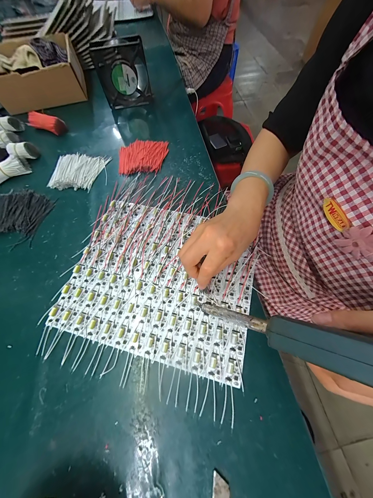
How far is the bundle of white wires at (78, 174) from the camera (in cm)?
39.8
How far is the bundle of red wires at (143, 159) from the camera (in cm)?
40.7
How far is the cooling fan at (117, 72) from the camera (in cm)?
45.0
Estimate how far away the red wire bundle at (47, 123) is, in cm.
44.5
